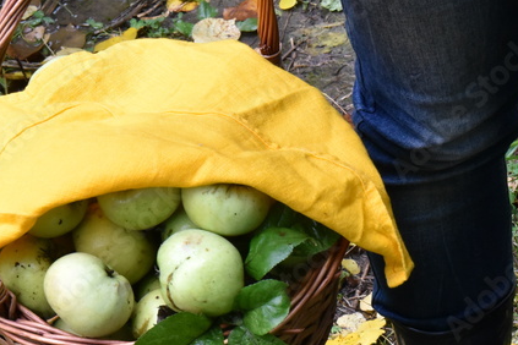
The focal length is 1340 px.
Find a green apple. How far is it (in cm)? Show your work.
Pixel: (227, 208)
Opposite edges: (184, 204), (268, 211)
Apparent size = sqrt((268 - 184)^2 + (211 - 204)^2) = 84 px
True size: about 6.7 cm
Depth = focal length * true size / apparent size = 1340 * 6.7 / 84 = 106.9 cm
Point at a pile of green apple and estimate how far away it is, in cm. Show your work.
Pixel: (136, 257)
Opposite edges: (4, 284), (268, 213)
Apparent size = sqrt((268 - 4)^2 + (284 - 213)^2) = 273 px
True size: about 22.0 cm
Depth = focal length * true size / apparent size = 1340 * 22.0 / 273 = 108.0 cm
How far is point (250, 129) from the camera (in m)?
1.077
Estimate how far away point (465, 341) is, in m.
1.236
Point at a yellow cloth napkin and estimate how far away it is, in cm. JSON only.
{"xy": [154, 146], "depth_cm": 102.3}
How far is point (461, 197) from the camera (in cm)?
111.7
